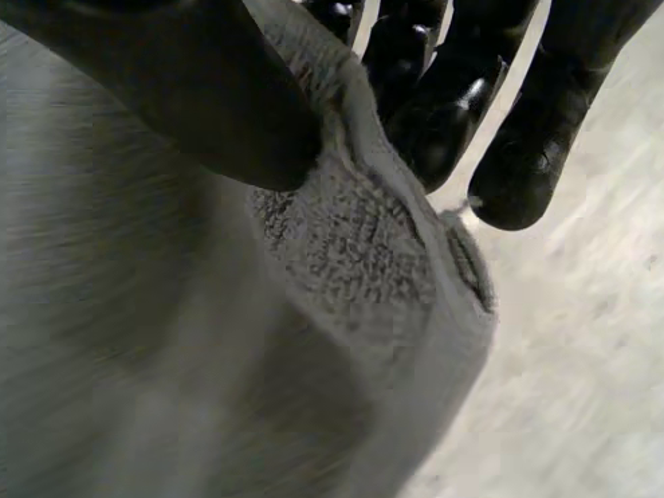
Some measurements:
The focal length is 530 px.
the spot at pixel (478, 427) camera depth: 57.5cm.
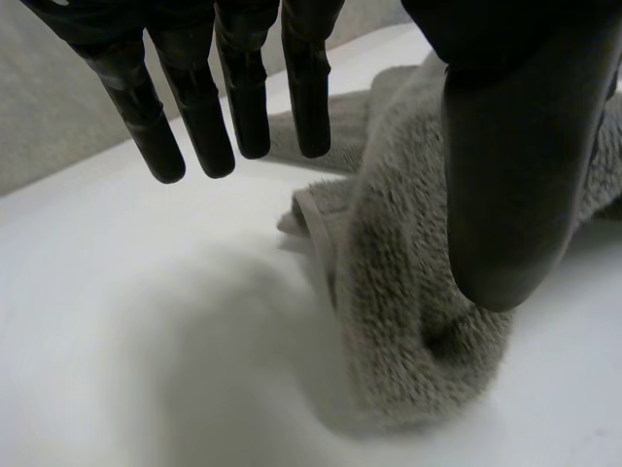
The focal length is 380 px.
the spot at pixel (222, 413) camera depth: 18.0cm.
